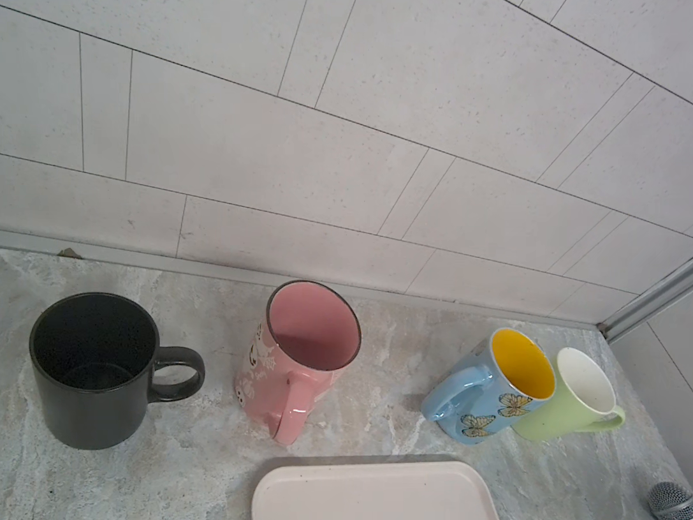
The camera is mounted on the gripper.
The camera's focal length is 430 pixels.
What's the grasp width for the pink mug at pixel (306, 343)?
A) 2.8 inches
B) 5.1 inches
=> A) 2.8 inches
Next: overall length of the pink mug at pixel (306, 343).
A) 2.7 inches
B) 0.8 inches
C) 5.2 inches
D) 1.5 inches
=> C) 5.2 inches
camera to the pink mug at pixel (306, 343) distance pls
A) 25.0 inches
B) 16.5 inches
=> B) 16.5 inches
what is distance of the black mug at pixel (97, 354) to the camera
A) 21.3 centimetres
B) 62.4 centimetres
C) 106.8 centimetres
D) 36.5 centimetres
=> D) 36.5 centimetres
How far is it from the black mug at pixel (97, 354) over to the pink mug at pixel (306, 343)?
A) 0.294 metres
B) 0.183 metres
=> B) 0.183 metres
